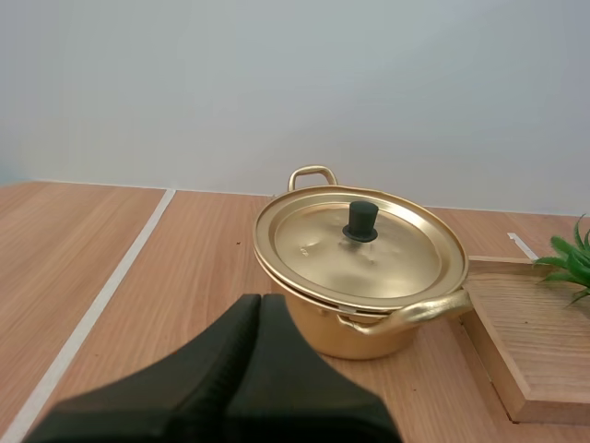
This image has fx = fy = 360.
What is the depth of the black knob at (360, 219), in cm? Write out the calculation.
Actual span ≈ 3.3 cm
Edges: (359, 242), (361, 200)
Span in pixels = √((361 - 359)² + (242 - 200)²) = 42 px
Depth = focal length × actual span / span in pixels = 360 × 3.3 / 42 = 28.3 cm
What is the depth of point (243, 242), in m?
0.398
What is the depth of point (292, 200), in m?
0.331
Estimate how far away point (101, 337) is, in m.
0.275
